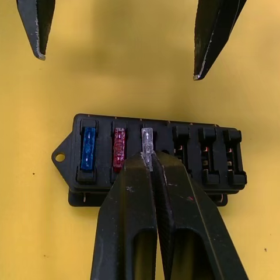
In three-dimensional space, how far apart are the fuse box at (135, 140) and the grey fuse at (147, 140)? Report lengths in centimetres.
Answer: 0.9 centimetres
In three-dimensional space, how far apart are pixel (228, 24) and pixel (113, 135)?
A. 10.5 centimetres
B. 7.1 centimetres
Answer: B
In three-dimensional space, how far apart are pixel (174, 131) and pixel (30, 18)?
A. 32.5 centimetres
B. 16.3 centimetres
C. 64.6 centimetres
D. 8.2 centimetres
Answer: D
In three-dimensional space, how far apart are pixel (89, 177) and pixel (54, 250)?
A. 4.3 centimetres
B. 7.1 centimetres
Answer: A
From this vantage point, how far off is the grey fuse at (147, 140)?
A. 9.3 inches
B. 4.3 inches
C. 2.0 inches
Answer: B
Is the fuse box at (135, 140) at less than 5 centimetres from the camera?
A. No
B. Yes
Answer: A
